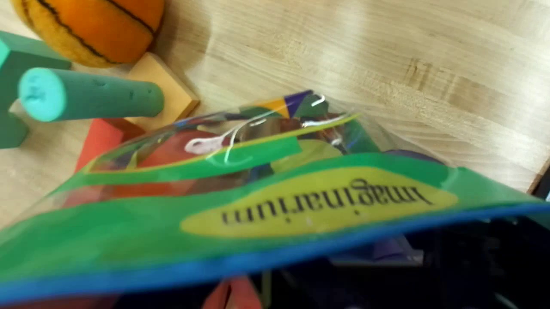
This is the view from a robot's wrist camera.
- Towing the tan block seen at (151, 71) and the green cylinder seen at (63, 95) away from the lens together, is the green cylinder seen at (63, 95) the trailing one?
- yes
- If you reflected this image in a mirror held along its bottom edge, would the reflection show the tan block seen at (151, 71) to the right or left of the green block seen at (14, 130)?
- right
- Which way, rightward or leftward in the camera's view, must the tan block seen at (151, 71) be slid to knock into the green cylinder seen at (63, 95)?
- leftward
